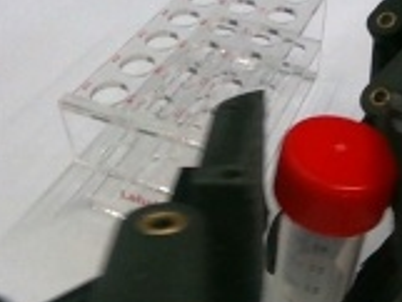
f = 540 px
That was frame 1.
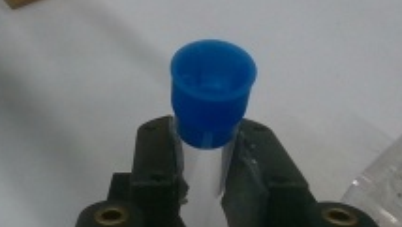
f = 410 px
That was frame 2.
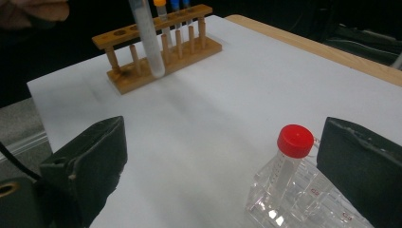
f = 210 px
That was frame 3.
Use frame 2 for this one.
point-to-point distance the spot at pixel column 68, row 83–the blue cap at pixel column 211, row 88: 0.219 m.
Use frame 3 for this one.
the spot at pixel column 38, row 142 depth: 1.111 m.
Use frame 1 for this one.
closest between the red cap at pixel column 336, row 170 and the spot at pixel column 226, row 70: The red cap at pixel column 336, row 170.
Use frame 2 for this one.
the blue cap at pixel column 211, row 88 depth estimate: 0.070 m.
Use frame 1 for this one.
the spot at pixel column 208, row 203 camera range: 0.077 m.
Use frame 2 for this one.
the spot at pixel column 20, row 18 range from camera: 0.310 m.
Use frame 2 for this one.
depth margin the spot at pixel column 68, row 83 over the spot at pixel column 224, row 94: 0.200 m.
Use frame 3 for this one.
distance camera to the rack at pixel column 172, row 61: 0.414 m.
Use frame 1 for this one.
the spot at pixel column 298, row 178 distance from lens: 0.093 m.
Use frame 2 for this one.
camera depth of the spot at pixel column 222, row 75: 0.070 m.
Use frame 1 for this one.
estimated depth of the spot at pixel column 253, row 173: 0.077 m.
